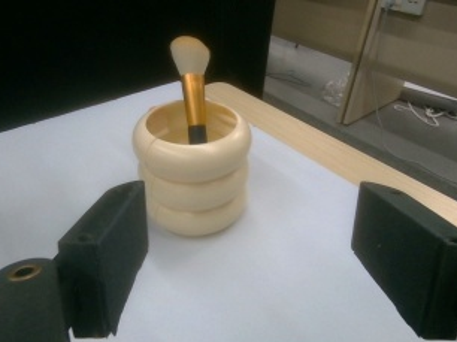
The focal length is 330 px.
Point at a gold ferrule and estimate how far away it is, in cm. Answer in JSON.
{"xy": [191, 79], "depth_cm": 29.6}
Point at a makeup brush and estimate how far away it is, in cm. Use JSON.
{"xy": [188, 50], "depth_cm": 29.2}
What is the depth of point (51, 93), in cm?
62.0
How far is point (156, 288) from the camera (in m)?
0.268
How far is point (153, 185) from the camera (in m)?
0.281
